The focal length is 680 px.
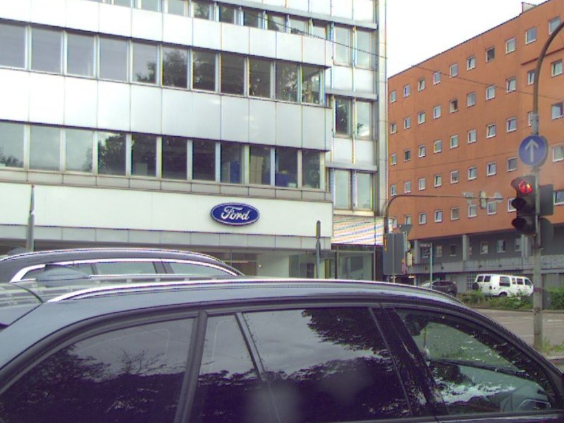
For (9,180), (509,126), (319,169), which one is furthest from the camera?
(509,126)

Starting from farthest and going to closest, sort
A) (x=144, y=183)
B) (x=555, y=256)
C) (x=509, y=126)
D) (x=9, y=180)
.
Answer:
(x=509, y=126), (x=555, y=256), (x=144, y=183), (x=9, y=180)

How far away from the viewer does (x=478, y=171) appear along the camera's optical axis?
75540 mm

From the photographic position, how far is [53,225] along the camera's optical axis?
23927 millimetres

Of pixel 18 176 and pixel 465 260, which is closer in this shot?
pixel 18 176

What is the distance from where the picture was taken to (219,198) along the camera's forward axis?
27.0 meters

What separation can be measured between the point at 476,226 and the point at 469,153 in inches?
304

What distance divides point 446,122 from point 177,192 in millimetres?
59341

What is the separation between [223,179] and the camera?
27.2 m

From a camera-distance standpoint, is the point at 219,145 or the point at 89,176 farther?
the point at 219,145

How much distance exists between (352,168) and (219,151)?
7.87 meters

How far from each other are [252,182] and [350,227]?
7.69m

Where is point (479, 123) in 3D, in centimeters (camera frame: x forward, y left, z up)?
(7583, -2092, 893)

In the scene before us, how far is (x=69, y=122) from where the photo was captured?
2473cm

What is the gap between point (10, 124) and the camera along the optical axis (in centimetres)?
2546

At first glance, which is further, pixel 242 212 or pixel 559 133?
pixel 559 133

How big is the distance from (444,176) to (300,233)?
54.7 metres

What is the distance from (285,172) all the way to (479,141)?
51499 millimetres

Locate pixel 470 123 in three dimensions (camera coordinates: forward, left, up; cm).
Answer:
(7711, -2027, 906)

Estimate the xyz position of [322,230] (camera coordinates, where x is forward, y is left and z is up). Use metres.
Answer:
(29.08, -1.65, -0.79)

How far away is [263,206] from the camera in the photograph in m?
27.9

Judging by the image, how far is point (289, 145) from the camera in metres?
29.8

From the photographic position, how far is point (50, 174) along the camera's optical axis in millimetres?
24017
